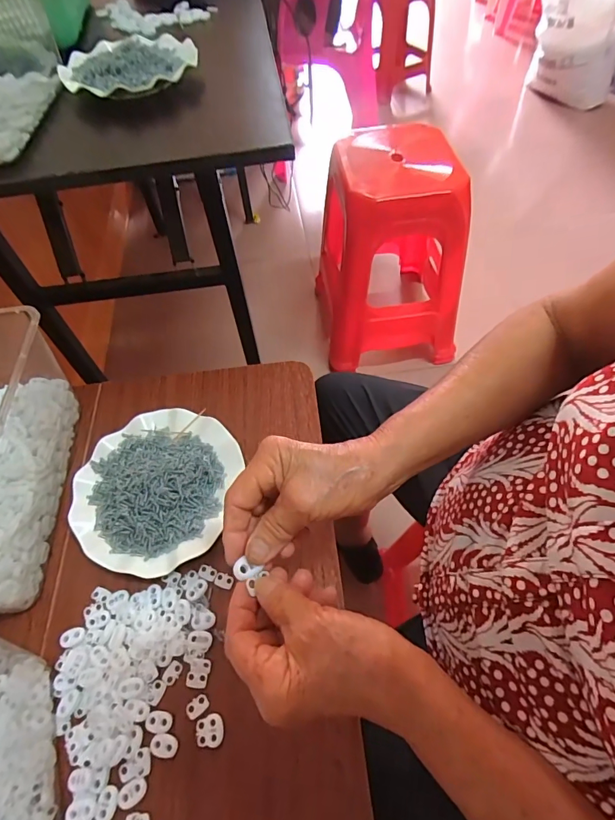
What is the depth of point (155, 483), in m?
0.439
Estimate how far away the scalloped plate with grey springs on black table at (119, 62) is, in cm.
57.8
